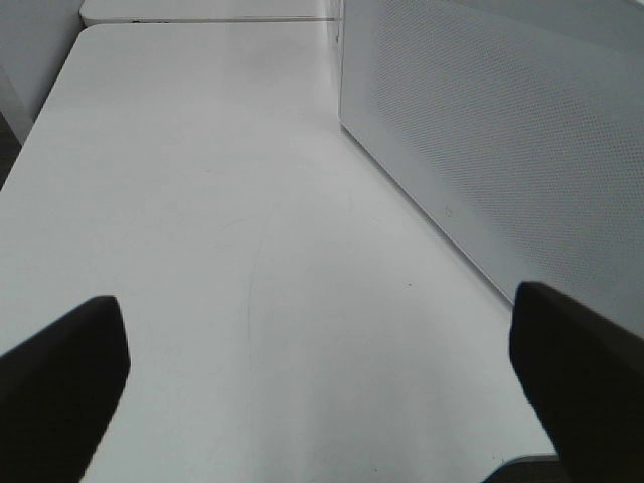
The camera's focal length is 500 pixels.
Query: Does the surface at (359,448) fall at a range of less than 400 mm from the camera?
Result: yes
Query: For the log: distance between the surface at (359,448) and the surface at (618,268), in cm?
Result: 20 cm
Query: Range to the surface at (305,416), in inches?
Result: 14 in
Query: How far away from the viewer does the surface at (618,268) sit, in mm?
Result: 294 mm
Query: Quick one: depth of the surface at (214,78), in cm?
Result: 61 cm
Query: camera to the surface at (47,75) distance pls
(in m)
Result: 0.61 m
